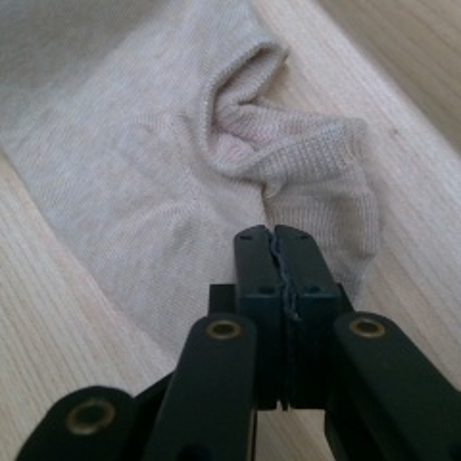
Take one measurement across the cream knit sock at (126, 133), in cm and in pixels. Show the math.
Actual span ≈ 8.6 cm
Edge pixels: (39, 204), (260, 26)
Span in pixels = √((260 − 39)² + (204 − 26)²) = 284 px
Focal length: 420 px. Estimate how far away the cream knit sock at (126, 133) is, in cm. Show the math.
Depth = focal length × actual span / span in pixels = 420 × 8.6 / 284 = 12.7 cm
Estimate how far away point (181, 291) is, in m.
0.112
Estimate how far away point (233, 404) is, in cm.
4.6
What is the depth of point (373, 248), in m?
0.109
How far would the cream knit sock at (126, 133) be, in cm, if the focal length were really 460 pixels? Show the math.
Depth = focal length × actual span / span in pixels = 460 × 8.6 / 284 = 13.9 cm
